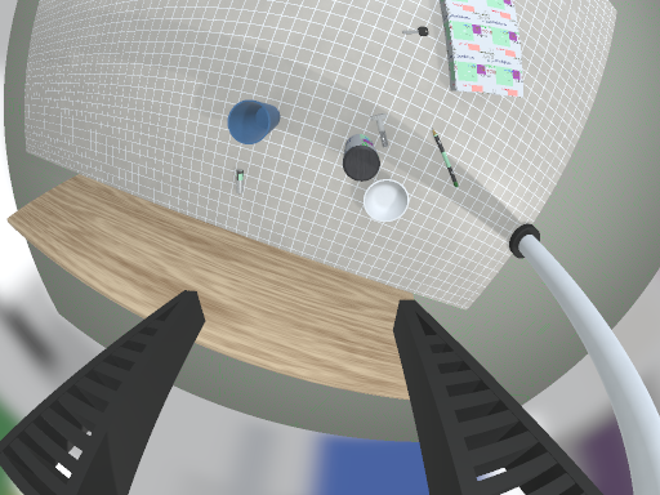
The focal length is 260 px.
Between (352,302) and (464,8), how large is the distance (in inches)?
34.43

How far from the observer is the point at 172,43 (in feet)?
1.12

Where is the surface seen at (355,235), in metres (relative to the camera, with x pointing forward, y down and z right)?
(0.557, -0.027, 0.054)

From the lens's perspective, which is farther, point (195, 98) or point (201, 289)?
point (201, 289)

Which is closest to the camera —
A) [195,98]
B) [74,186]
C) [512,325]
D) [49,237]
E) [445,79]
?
[445,79]

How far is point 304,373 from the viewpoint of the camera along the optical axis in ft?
1.97

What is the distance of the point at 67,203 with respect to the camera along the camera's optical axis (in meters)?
0.68

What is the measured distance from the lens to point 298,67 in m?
0.38

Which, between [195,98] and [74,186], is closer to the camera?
[195,98]

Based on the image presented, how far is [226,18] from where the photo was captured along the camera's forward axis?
32.3 cm

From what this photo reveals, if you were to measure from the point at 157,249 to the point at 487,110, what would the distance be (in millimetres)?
985

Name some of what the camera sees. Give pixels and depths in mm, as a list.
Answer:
- cup (252, 120): 422 mm
- battery (240, 181): 495 mm
- can (360, 159): 339 mm
- pen (445, 159): 440 mm
- bolt (380, 128): 414 mm
- bowl (386, 200): 504 mm

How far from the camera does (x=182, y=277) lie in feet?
2.26

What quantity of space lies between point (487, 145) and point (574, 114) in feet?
0.87

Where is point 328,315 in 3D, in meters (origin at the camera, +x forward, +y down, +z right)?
(0.793, 0.213, -0.006)

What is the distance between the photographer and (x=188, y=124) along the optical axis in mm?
444

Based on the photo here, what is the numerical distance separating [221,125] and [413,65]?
38.3 centimetres

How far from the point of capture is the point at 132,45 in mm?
332
